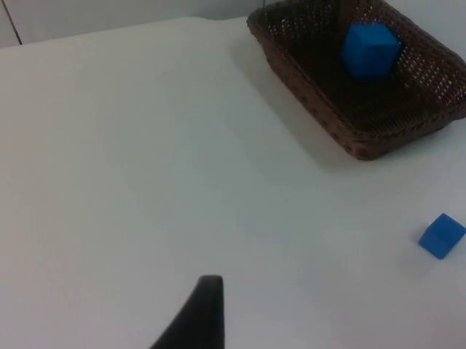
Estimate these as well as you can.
> Give your best guess for how wide the blue cube at 371,47 is. In centimeters, please. Number only.
7.3
> what is distance of the small blue block at 445,232 to the camera
In centimeters, please. Number only.
43.5
> What's the distance between the blue cube at 371,47 and the small blue block at 445,232, in centimeters? Number only.
26.2
